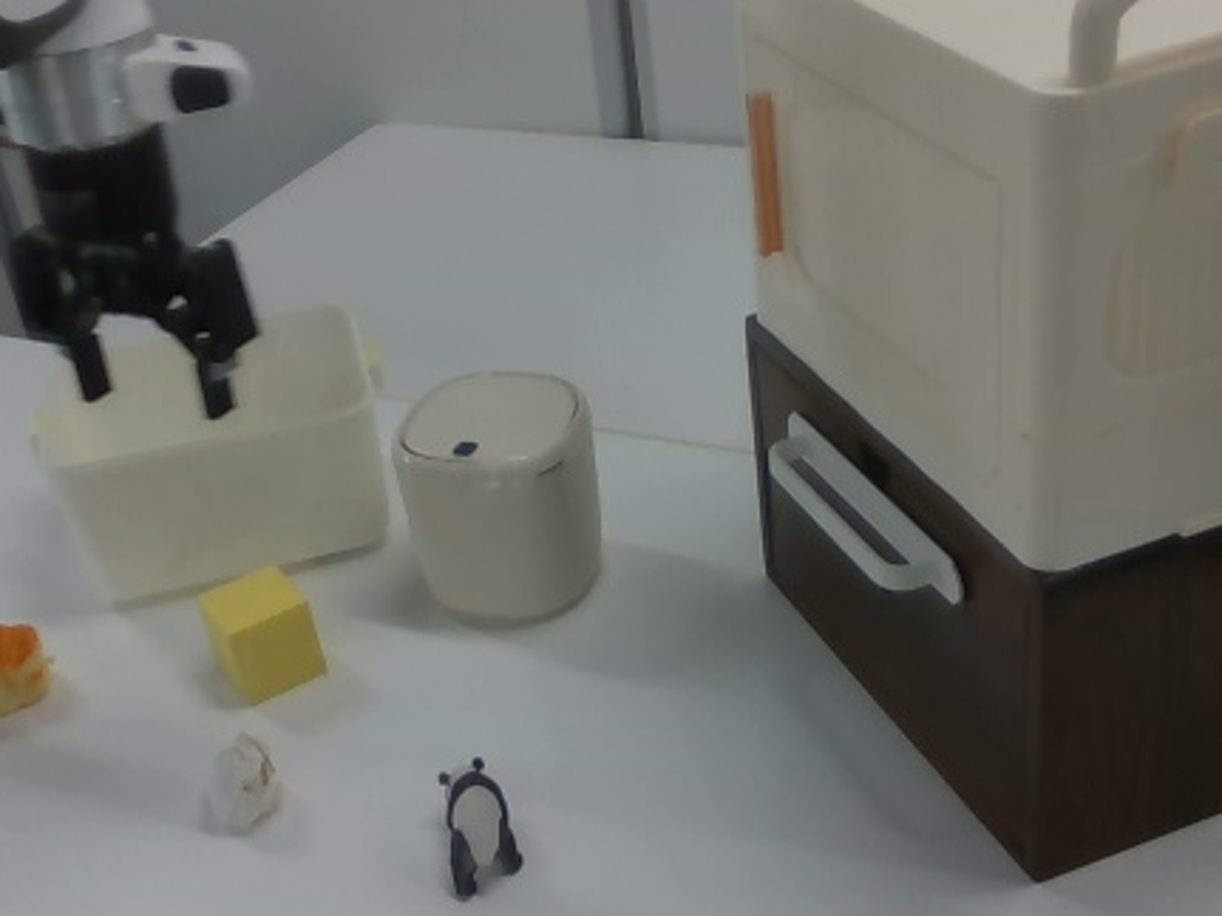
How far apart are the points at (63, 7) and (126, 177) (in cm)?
11.0
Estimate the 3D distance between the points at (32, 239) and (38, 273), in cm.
2.0
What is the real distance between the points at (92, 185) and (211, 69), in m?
0.088
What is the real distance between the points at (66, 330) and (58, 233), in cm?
8.5
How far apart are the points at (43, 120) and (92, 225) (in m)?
0.061
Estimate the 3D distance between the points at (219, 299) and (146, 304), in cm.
4.7
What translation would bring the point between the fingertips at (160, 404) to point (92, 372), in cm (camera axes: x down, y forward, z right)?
-1.9, 0.8, -4.2
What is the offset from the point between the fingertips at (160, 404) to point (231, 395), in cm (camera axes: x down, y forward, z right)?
-0.3, -2.8, 4.7
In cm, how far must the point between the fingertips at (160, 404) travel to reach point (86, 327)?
6.3
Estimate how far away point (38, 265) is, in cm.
98.9
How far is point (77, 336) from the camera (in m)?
1.012
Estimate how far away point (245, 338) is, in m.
0.962
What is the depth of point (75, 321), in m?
0.990
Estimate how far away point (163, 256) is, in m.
0.944
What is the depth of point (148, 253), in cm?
94.6
